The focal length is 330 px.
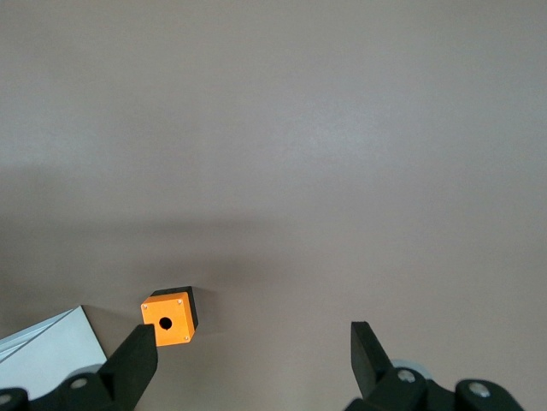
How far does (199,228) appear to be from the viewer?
1.951ft

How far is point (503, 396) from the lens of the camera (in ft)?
0.304

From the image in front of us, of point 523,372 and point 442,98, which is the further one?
point 523,372

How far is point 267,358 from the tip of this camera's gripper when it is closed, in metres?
0.512

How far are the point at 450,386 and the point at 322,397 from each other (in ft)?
0.808

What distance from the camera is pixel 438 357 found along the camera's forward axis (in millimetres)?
621

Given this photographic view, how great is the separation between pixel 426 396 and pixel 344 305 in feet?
1.750

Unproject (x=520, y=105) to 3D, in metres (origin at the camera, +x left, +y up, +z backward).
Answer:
(-0.424, 0.174, -0.566)

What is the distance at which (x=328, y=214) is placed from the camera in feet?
1.936

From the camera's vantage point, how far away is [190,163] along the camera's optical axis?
581 millimetres

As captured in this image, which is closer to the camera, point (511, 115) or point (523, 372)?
point (511, 115)

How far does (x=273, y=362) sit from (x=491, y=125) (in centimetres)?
58.2

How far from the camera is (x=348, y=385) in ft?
2.063

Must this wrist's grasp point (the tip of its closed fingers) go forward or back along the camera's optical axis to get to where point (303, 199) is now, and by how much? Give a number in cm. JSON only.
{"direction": "forward", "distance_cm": 42.4}

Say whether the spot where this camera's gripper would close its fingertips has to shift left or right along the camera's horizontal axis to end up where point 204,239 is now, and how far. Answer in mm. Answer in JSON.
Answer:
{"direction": "left", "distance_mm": 117}

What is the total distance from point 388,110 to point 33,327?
2.469 ft

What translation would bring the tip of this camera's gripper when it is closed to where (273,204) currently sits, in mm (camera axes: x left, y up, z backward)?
(-6, 64, -425)

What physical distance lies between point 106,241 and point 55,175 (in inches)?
5.74

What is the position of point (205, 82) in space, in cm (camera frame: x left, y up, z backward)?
(12.0, 21.2, -56.5)

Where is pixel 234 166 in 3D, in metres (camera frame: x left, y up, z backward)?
(0.072, 0.071, -0.581)

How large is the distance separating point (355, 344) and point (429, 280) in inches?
21.00

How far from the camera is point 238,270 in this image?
23.75 inches

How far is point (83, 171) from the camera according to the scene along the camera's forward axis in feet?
1.915

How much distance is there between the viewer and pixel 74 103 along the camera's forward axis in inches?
22.43
